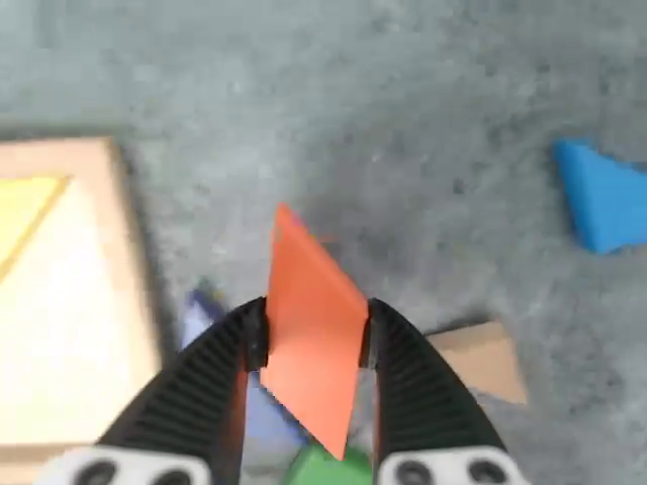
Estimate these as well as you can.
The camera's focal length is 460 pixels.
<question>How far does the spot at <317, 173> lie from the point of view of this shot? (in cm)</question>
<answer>The spot at <317, 173> sits 13.8 cm from the camera.</answer>
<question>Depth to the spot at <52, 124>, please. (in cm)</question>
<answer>Seen from the camera, the spot at <52, 124> lies at a depth of 13.7 cm.</answer>
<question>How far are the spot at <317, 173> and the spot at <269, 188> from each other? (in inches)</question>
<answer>The actual distance between the spot at <317, 173> and the spot at <269, 188> is close to 0.6 in.</answer>
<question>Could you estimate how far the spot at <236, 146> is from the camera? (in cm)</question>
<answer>Seen from the camera, the spot at <236, 146> lies at a depth of 13.7 cm.</answer>
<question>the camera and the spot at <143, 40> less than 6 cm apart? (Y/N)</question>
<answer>N.</answer>
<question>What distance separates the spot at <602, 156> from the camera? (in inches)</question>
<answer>Looking through the camera, the spot at <602, 156> is about 5.1 in away.</answer>
